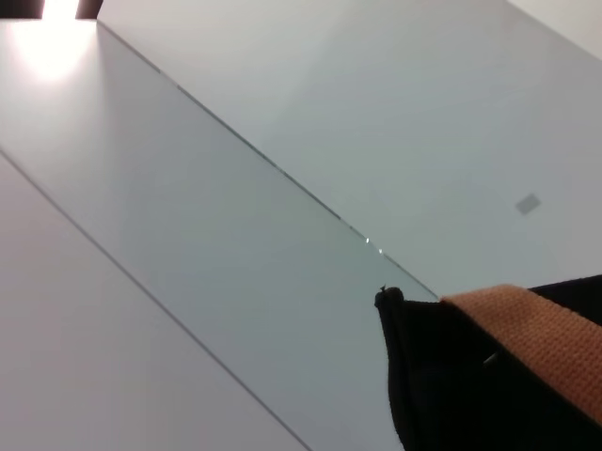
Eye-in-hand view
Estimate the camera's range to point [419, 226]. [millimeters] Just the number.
900
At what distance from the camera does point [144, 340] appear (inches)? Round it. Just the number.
23
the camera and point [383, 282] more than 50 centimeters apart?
Yes.
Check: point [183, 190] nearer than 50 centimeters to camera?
No.
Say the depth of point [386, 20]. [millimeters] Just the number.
861
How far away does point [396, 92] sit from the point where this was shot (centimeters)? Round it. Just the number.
87
